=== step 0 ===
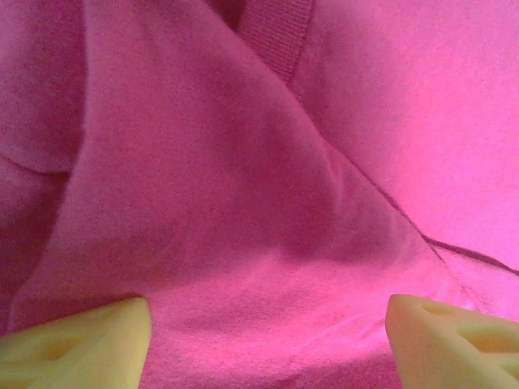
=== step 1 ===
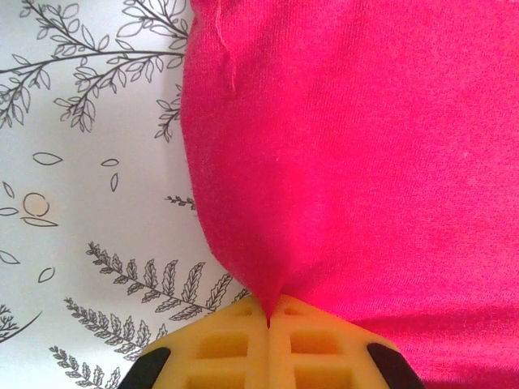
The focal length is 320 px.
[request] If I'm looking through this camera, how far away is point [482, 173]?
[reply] 87mm
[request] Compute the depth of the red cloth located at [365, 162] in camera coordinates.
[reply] 86mm
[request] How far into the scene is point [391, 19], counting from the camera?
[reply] 79mm
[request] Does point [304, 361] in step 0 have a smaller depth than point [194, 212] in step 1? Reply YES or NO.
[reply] NO
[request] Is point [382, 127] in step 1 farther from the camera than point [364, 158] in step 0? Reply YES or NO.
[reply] NO
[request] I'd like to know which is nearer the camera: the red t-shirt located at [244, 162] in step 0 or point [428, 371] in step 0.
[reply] point [428, 371] in step 0
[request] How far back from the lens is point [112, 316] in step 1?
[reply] 97mm
